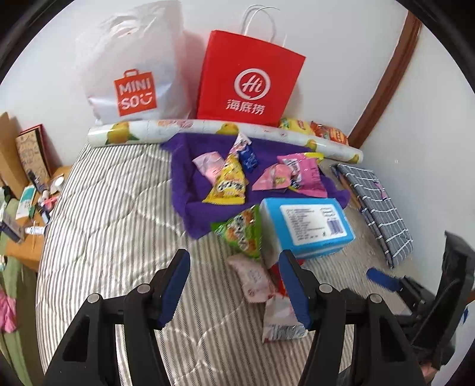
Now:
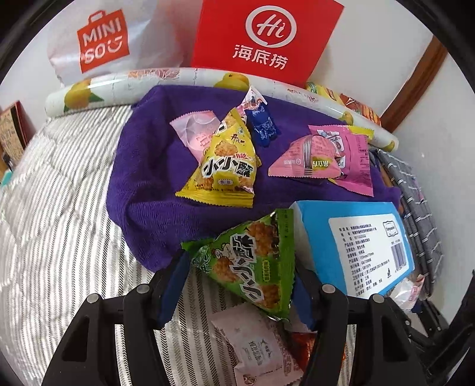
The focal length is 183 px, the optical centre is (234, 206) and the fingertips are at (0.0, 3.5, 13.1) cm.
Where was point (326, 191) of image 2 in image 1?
[286, 194]
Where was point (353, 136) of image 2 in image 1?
[306, 160]
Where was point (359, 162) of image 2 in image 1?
[310, 176]
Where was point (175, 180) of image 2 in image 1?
[200, 193]
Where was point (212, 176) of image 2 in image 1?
[223, 190]
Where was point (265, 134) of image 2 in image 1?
[250, 164]
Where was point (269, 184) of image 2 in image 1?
[253, 194]
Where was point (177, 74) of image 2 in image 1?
[191, 124]
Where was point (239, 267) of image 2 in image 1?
[238, 232]
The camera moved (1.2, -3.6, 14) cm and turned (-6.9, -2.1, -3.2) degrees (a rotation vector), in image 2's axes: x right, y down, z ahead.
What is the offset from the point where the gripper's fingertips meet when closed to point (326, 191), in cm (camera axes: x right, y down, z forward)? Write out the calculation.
In image 1: (286, 194)
Lens distortion: too large to triangulate
Estimated depth ~ 20.9 cm
Right of the camera ~ 11.6 cm
Down from the camera ~ -1.9 cm
Offset = (right, down, depth) - fingertips = (11.6, -1.9, 20.9) - (0.0, 3.5, 13.1) = (11.6, -5.4, 7.8) cm
Between the fingers? no
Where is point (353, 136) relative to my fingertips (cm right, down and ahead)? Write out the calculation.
In image 1: (306, 160)
Lens distortion: too large to triangulate
Estimated depth ~ 18.8 cm
Right of the camera ~ 15.5 cm
Down from the camera ~ -9.1 cm
Offset = (right, down, depth) - fingertips = (15.5, -9.1, 18.8) - (0.0, 3.5, 13.1) = (15.5, -12.6, 5.7) cm
Between the fingers? no
